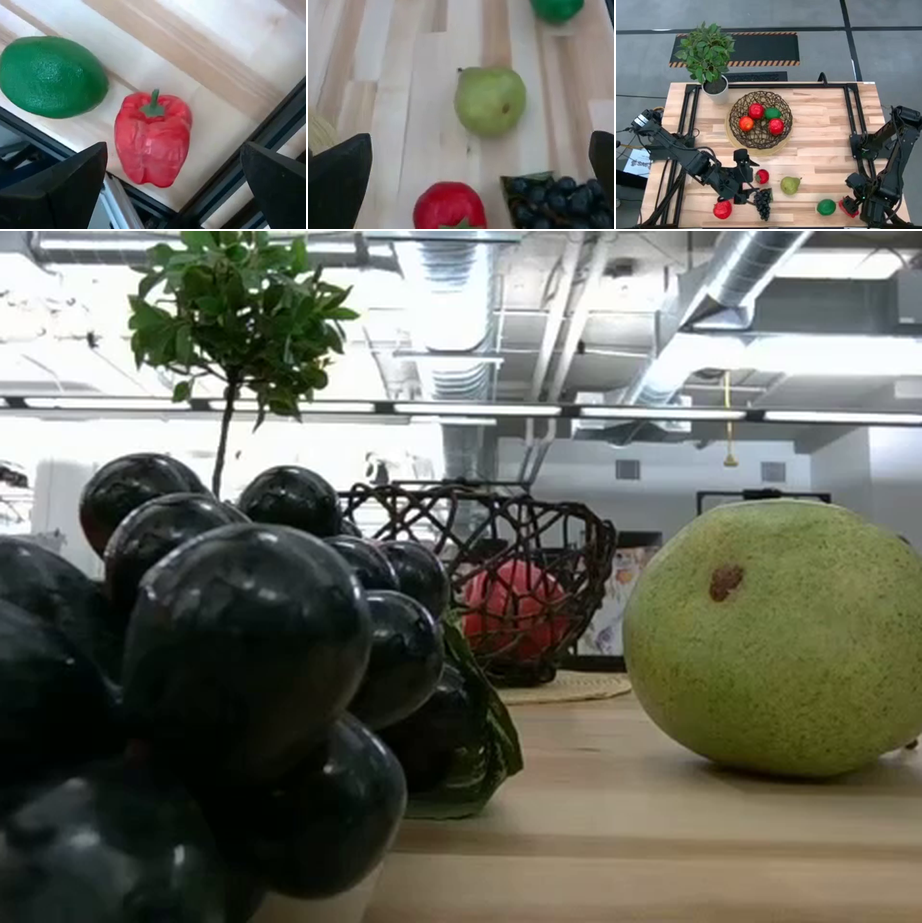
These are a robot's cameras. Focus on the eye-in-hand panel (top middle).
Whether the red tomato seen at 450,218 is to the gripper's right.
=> no
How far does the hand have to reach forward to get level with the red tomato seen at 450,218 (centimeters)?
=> That'd be 11.0 centimeters.
